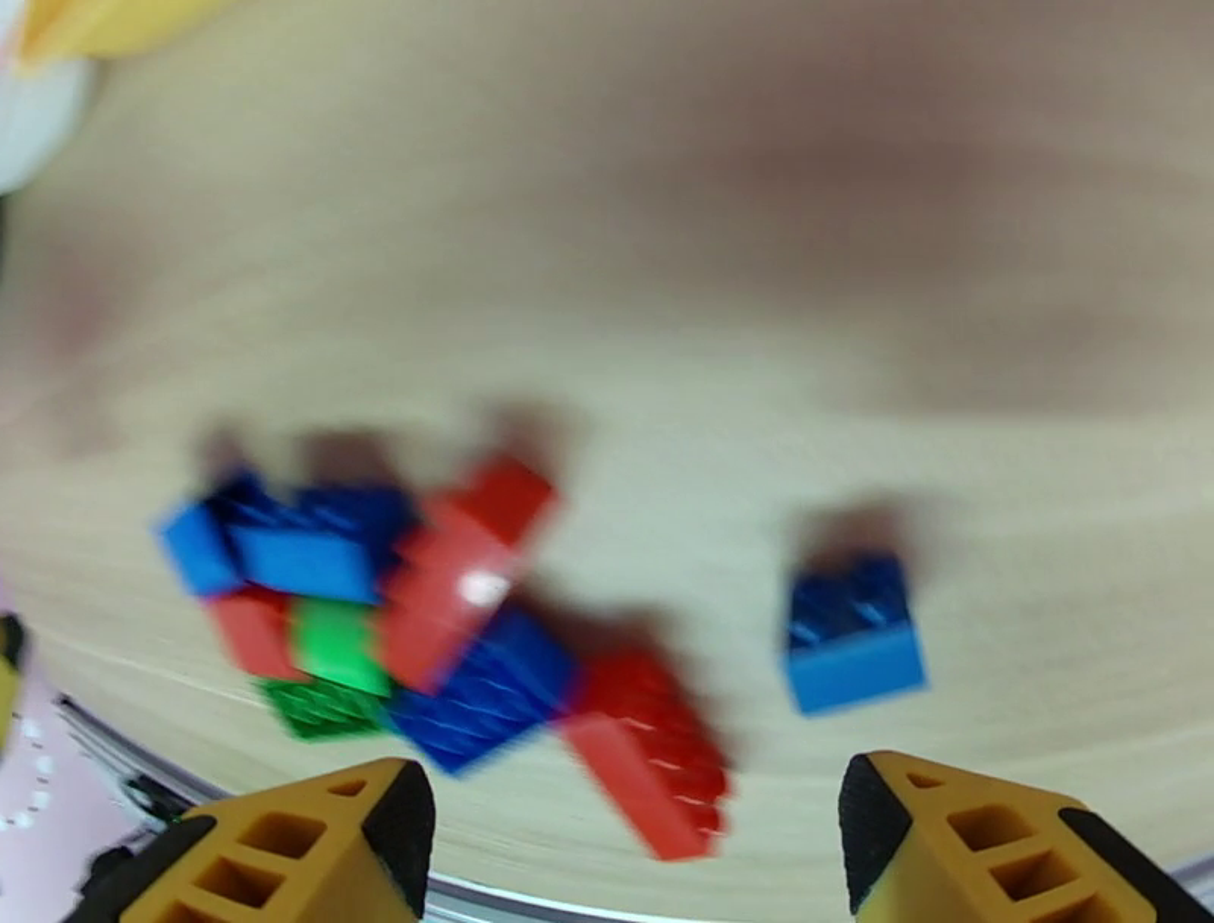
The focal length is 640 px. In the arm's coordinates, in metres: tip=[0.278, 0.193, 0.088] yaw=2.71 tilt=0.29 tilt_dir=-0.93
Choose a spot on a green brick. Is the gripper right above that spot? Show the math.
Green brick: at (331, 632)
Going straight down, the gripper lands at: (717, 563)
Error right in the picture: about -0.110 m
Error up in the picture: about -0.025 m
Picture right, in the arm's axes = (cos(yaw), sin(yaw)) = (cos(2.71), sin(2.71)) = (-0.908, 0.418)
Picture up, in the arm's axes = (-sin(yaw), cos(yaw)) = (-0.418, -0.908)
Move = error right * picture right + error up * picture up = -0.110 * (-0.908, 0.418) + (-0.025) * (-0.418, -0.908) = (0.110, -0.023) m
New position = tip + move = (0.278, 0.193) + (0.110, -0.023) = (0.388, 0.170) m
Length of the move = sqrt(0.110^2 + (-0.023)^2) = 0.112 m
Lined up (within 0.02 m)? 0.112 >= 0.02, so no
